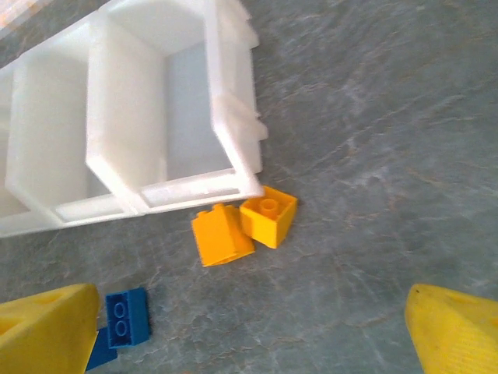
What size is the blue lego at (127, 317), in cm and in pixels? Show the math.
Real size ~ 4.8 cm
Opposite edges: (126, 291), (129, 346)
Size in the image = sqrt((129 - 126)**2 + (346 - 291)**2) = 55 px
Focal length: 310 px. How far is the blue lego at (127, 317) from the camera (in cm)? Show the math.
Depth = focal length * real size / size in the image = 310 * 4.8 / 55 = 27.1 cm
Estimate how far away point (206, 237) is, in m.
0.239
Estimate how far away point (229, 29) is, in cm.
23.4
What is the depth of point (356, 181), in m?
0.224
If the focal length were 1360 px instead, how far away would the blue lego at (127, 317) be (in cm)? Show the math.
Depth = focal length * real size / size in the image = 1360 * 4.8 / 55 = 118.7 cm
